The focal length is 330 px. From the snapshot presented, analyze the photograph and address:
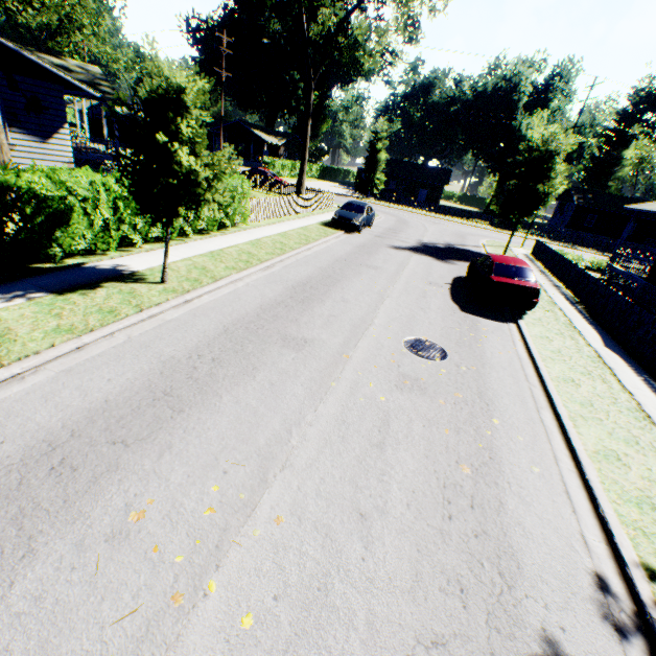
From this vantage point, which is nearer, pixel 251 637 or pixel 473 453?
pixel 251 637

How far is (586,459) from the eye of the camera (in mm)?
5652

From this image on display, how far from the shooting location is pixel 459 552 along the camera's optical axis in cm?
393

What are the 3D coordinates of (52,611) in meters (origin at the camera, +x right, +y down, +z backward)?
(-2.34, 2.41, -2.84)

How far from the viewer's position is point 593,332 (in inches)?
462

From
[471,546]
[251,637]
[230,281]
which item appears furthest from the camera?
[230,281]

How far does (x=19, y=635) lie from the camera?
8.80 ft

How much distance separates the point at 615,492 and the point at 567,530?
134cm

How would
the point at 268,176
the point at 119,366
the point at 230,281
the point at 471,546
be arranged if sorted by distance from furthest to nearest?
the point at 268,176 > the point at 230,281 > the point at 119,366 > the point at 471,546

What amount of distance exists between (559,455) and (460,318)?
18.9 ft

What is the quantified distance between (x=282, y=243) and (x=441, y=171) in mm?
48714

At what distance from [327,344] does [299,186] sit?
75.6 ft

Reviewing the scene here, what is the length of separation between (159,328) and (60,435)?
3078mm

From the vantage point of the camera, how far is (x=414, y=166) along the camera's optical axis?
54691mm

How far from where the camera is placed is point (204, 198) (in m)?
8.97

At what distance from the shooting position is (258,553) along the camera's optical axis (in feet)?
11.6

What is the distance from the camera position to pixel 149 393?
5363 mm

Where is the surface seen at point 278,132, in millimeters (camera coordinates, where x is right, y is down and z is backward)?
(-9290, -36691, -62832)

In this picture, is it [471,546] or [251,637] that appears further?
[471,546]

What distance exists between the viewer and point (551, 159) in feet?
64.5

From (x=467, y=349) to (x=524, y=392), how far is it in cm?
181

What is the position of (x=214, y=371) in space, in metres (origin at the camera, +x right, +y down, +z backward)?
(-2.08, 0.79, -6.15)

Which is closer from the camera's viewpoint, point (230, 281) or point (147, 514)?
point (147, 514)
